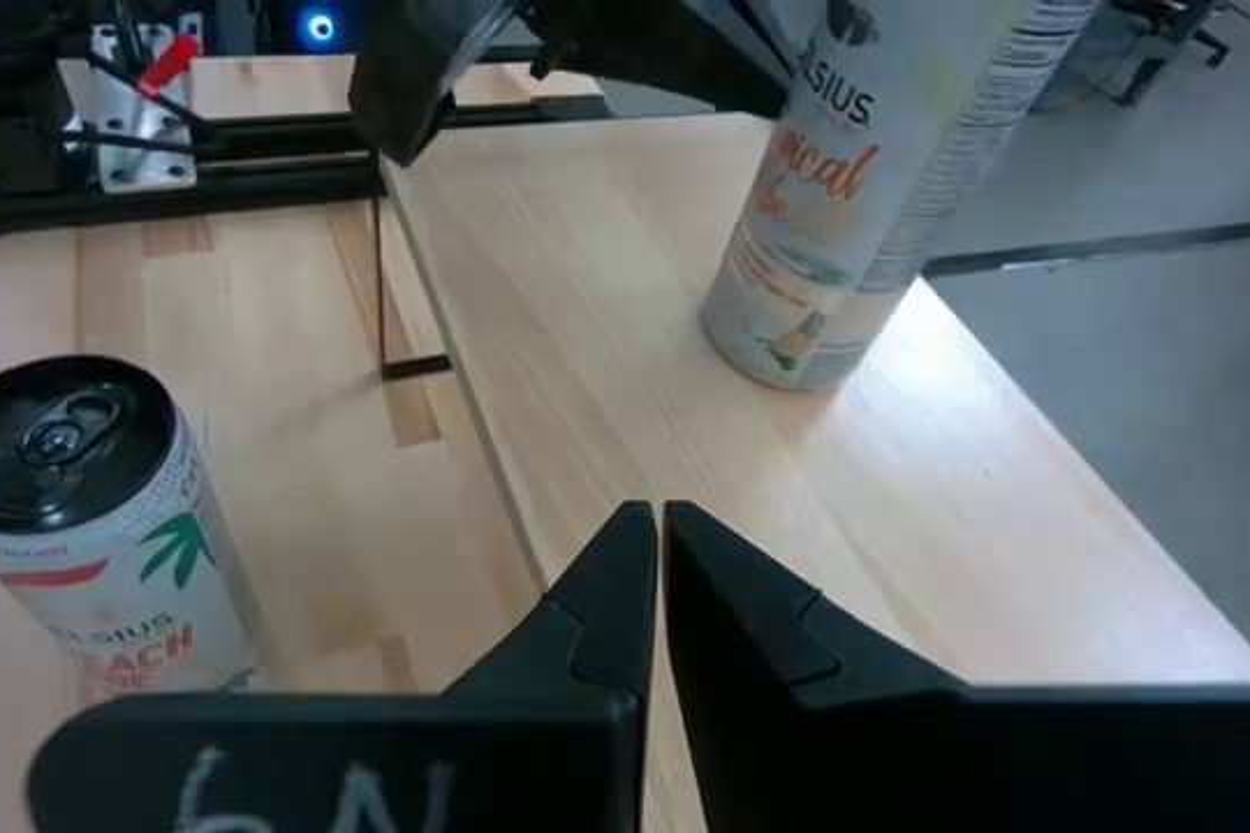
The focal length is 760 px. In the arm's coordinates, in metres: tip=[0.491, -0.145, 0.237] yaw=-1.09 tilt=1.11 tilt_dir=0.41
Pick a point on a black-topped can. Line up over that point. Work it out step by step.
Black-topped can: at (61, 466)
Going straight down, the gripper lands at: (585, 748)
Error right in the picture: about -0.134 m
Error up in the picture: about 0.053 m
Picture right, in the arm's axes = (cos(yaw), sin(yaw)) = (cos(-1.09), sin(-1.09)) = (0.462, -0.887)
Picture up, in the arm's axes = (-sin(yaw), cos(yaw)) = (0.887, 0.462)
Move = error right * picture right + error up * picture up = -0.134 * (0.462, -0.887) + 0.053 * (0.887, 0.462) = (-0.015, 0.143) m
Target = tip + move = (0.491, -0.145) + (-0.015, 0.143) = (0.476, -0.002) m
Length of the move = sqrt((-0.015)^2 + 0.143^2) = 0.144 m
Lined up already (within 0.02 m)? 0.144 >= 0.02, so no
